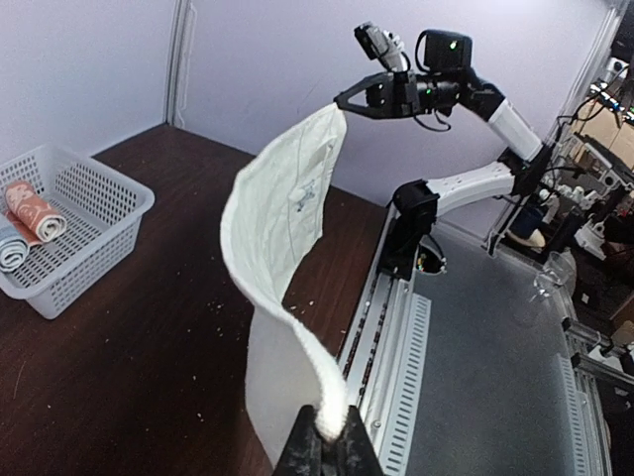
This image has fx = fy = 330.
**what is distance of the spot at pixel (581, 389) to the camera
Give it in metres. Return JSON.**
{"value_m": 0.510}

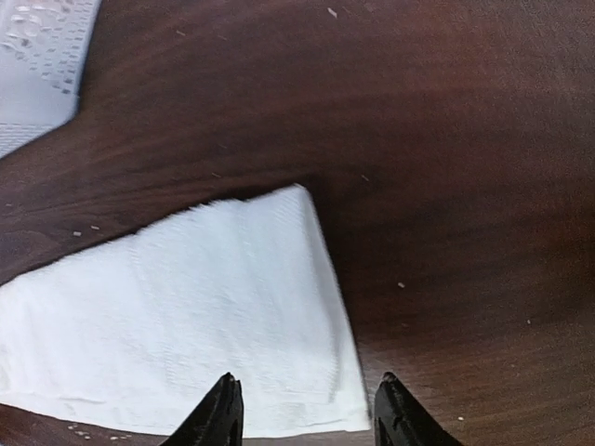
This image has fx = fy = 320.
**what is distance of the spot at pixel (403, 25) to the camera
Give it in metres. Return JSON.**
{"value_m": 0.155}

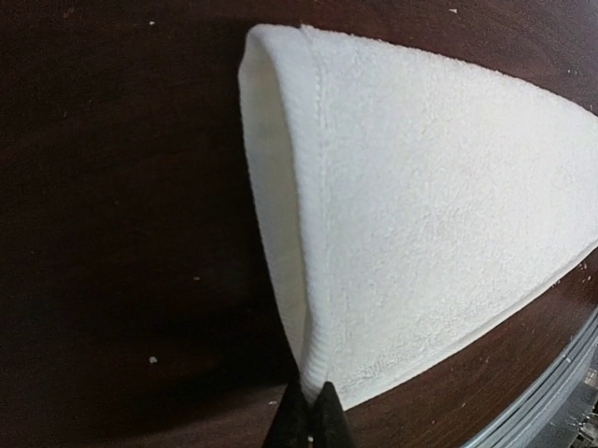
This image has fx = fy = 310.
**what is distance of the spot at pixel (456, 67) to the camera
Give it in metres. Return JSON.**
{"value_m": 0.117}

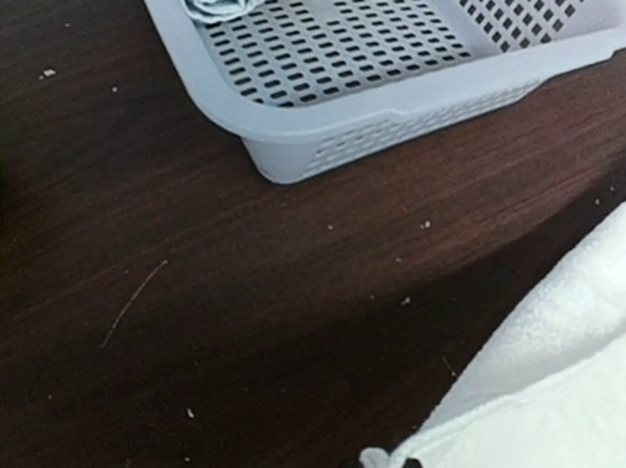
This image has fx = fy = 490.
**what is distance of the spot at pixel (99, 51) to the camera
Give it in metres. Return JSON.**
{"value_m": 0.302}

